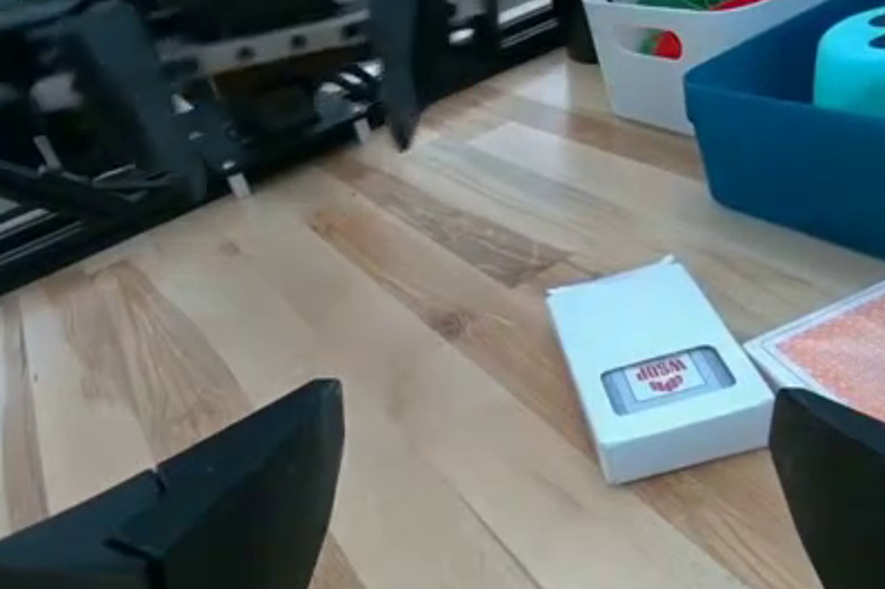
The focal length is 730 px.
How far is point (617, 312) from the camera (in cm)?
29.3
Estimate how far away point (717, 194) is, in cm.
37.9
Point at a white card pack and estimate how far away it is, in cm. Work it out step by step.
Location: (677, 396)
Endpoints: (579, 394), (735, 341)
Span in the image = √((735 - 579)² + (394 - 341)²) = 165 px
True span ≈ 6.0 cm
Distance from the camera = focal length · true span / span in the image = 730 · 6.0 / 165 = 26.5 cm
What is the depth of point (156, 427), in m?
0.330
